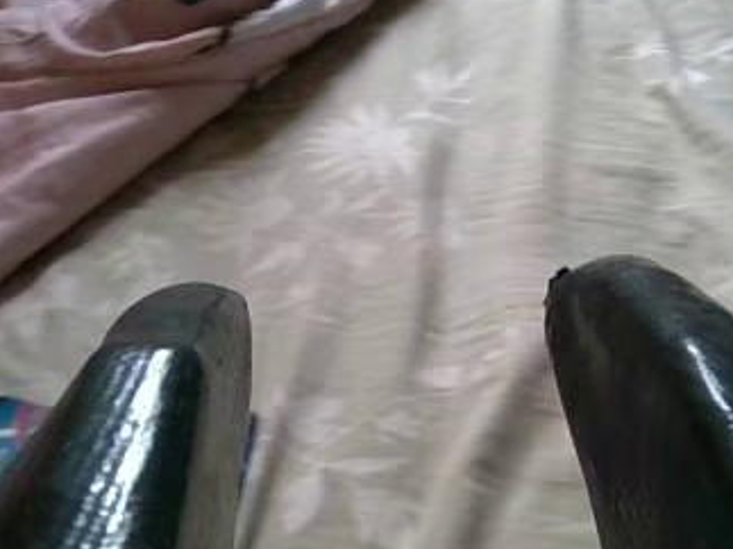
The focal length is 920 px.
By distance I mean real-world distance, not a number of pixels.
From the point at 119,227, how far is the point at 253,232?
0.093 meters

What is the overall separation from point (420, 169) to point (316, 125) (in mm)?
98

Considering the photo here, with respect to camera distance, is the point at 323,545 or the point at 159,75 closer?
the point at 323,545

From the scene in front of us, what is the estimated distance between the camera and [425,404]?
1.590ft

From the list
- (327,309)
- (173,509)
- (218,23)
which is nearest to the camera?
(173,509)

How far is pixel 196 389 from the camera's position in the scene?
0.070 meters

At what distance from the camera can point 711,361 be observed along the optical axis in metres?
0.069

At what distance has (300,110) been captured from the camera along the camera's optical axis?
70.3 cm

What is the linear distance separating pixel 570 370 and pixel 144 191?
0.579 meters

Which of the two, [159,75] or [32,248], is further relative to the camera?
[159,75]

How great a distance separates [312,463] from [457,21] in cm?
44.7

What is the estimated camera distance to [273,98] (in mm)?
716

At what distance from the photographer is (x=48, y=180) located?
1.981 feet

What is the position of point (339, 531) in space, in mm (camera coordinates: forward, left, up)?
(434, 13, -125)

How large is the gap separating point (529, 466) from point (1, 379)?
30.6 centimetres

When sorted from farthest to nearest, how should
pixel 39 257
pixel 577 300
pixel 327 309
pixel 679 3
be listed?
pixel 679 3 > pixel 39 257 > pixel 327 309 > pixel 577 300

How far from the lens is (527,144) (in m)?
0.644

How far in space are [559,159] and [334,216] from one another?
0.160 m

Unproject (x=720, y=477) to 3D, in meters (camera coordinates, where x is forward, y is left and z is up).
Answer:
(0.061, -0.024, -0.014)

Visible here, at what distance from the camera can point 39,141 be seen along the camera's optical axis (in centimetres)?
61.9

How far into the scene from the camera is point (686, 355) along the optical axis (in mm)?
70

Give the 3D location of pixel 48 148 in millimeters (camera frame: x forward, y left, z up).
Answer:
(616, 211, 83)
